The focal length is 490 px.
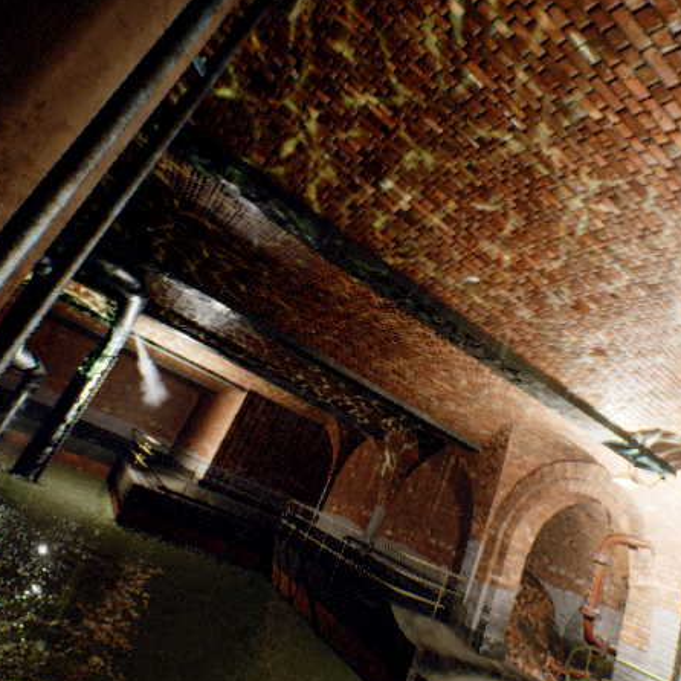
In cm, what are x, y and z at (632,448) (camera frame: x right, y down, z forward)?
(480, 176, 753)

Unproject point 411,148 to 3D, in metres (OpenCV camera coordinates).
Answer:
(0.67, -1.76, 4.39)

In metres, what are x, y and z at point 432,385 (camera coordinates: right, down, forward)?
(2.05, 0.97, 10.46)

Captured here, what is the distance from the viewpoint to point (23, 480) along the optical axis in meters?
16.8

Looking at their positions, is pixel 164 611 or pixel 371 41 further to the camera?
pixel 164 611

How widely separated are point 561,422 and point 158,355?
18827 mm

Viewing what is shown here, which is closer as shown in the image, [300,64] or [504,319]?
[300,64]

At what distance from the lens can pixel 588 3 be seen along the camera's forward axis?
103 inches

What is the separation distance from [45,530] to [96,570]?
10214 mm

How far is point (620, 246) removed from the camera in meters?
4.33

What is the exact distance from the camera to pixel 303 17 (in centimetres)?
372

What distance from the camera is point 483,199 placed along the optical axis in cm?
457

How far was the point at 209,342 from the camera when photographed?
14.8 metres

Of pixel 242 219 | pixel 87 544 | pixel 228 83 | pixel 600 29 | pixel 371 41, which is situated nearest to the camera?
pixel 600 29

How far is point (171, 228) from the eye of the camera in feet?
28.3

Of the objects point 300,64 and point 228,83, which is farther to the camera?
point 228,83

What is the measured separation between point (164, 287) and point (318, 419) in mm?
9923

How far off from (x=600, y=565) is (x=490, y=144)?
29.6ft

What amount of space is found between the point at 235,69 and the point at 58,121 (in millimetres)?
2848

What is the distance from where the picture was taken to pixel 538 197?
4.25 m

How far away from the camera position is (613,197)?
386 cm

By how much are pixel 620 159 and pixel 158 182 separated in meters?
6.25

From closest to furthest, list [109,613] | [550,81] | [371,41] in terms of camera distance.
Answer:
1. [550,81]
2. [371,41]
3. [109,613]
